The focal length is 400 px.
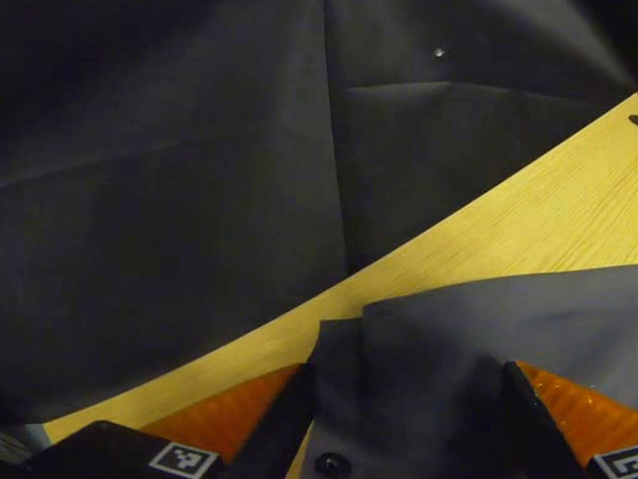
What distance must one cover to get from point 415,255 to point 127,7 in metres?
0.444

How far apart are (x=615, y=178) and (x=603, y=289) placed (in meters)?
0.155

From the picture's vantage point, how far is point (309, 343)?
19.8 centimetres

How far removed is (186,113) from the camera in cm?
45.3

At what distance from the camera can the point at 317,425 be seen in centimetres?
15.3

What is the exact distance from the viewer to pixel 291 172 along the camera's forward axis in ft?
1.797

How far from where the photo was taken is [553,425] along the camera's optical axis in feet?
0.308

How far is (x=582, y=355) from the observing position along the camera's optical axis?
0.155m

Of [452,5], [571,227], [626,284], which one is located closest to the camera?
[626,284]

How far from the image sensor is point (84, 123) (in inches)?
16.02

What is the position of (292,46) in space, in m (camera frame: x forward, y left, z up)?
(0.447, 0.046, 0.276)

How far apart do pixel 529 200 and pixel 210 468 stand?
0.899ft

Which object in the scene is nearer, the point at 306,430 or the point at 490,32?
the point at 306,430

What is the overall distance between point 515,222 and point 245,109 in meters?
0.376

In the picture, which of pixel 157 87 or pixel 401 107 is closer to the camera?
pixel 157 87

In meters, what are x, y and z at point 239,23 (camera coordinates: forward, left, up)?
(0.407, 0.115, 0.291)

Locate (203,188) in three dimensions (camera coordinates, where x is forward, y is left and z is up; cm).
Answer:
(51.7, 16.0, 7.5)

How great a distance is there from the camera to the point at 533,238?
9.07 inches

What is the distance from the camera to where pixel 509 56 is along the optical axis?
0.430m

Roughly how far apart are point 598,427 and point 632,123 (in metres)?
0.434

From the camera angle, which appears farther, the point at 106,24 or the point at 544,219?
the point at 106,24

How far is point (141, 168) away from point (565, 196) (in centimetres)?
48.0

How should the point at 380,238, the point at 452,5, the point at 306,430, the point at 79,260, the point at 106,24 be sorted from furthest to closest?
the point at 380,238, the point at 79,260, the point at 452,5, the point at 106,24, the point at 306,430
